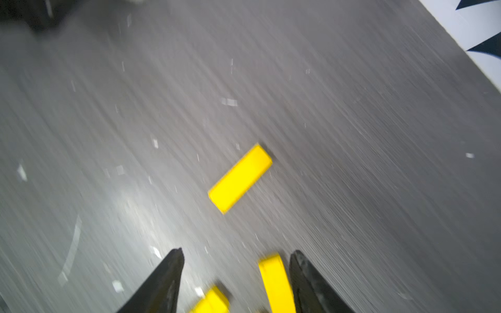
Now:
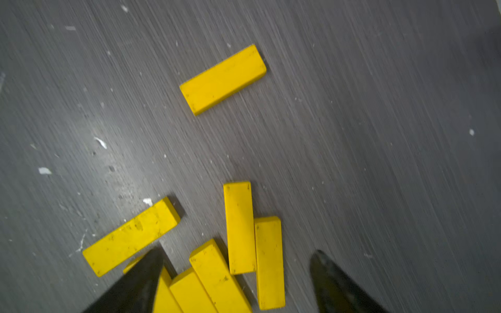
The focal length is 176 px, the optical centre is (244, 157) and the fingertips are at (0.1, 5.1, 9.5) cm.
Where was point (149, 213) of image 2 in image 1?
[204, 305]
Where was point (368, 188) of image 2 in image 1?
[386, 232]
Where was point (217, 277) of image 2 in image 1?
out of view
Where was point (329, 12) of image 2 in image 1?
[311, 95]
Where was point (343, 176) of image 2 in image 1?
[360, 227]
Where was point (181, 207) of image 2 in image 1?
[228, 291]
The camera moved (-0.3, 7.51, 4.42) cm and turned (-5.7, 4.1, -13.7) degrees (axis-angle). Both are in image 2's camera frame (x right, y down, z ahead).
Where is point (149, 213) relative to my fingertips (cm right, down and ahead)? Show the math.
Match in image 1: (204, 305)
Lens distortion: small, but non-square pixels can throw off triangulation
Depth ~ 17.4 cm
Right of the camera ~ -9.3 cm
Down from the camera ~ 5.2 cm
Offset = (right, down, depth) - fingertips = (-9.3, 5.2, 17.4) - (0.1, 5.1, 9.5) = (-9.4, 0.1, 7.9) cm
Between the fingers? no
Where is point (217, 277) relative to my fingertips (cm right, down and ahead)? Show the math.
Match in image 1: out of view, so can't triangulate
Depth ~ 18.4 cm
Right of the camera ~ -2.8 cm
Down from the camera ~ 11.8 cm
Offset = (right, down, depth) - fingertips = (-2.8, 11.8, 18.4) - (0.1, 5.1, 9.5) = (-2.9, 6.7, 8.9) cm
Between the fingers? no
